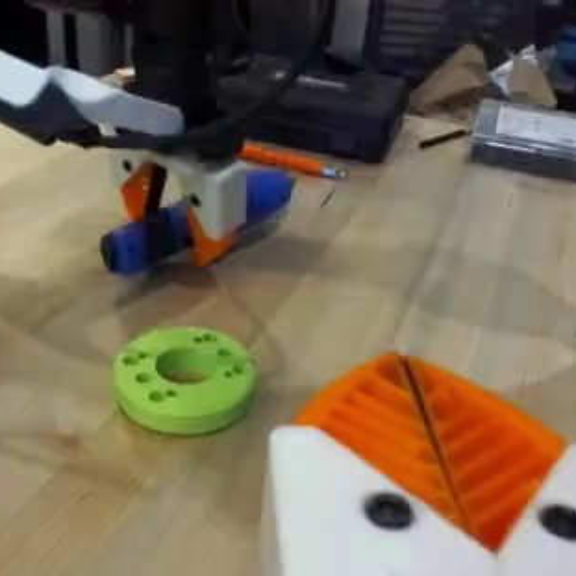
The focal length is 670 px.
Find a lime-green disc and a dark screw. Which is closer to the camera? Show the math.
Lime-green disc: at (182, 367), depth ≈ 43.7 cm
Dark screw: at (388, 508), depth ≈ 11.5 cm
Comparison: 11.5 < 43.7
Closer to the camera: dark screw
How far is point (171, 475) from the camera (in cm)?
37.3
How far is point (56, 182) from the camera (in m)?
0.674
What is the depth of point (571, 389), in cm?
46.5
